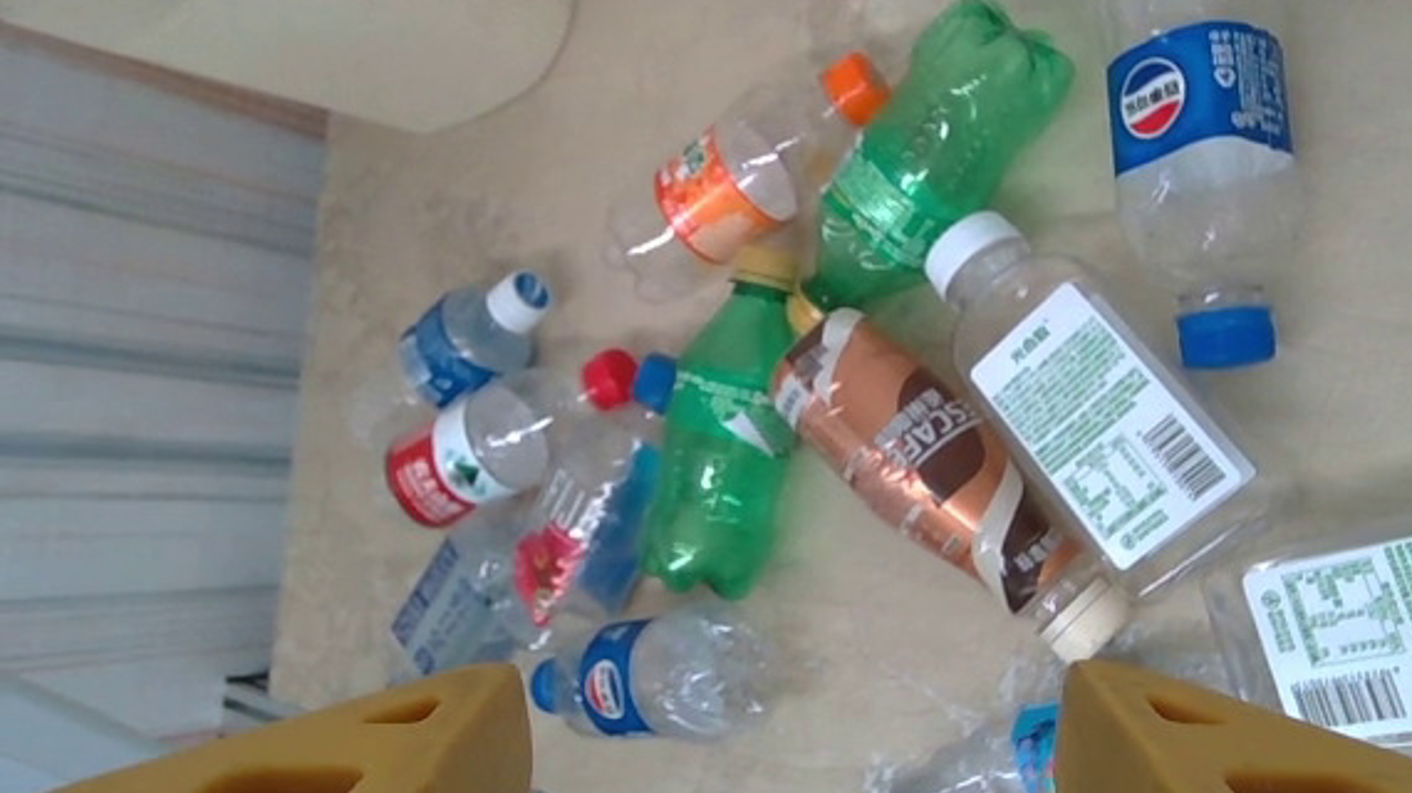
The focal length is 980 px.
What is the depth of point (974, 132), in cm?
38.1
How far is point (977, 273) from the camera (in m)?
0.38
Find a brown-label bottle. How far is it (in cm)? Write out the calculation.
Location: (888, 424)
Edges: (801, 337), (1047, 582)
Size in pixels = √((1047 − 801)² + (582 − 337)²) = 347 px
Physical size ≈ 13.4 cm
Depth = focal length × physical size ÷ size in pixels = 980 × 13.4 ÷ 347 = 37.8 cm
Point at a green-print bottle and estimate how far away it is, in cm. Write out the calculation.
Location: (729, 442)
Edges: (702, 580), (763, 249)
Size in pixels = √((763 − 702)² + (580 − 249)²) = 337 px
Physical size ≈ 15.3 cm
Depth = focal length × physical size ÷ size in pixels = 980 × 15.3 ÷ 337 = 44.5 cm
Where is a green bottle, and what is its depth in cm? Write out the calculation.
Location: (987, 83)
Edges: (868, 128), (983, 205)
Size in pixels = √((983 − 868)² + (205 − 128)²) = 138 px
Physical size ≈ 5.6 cm
Depth = focal length × physical size ÷ size in pixels = 980 × 5.6 ÷ 138 = 39.8 cm
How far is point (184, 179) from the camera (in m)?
0.77
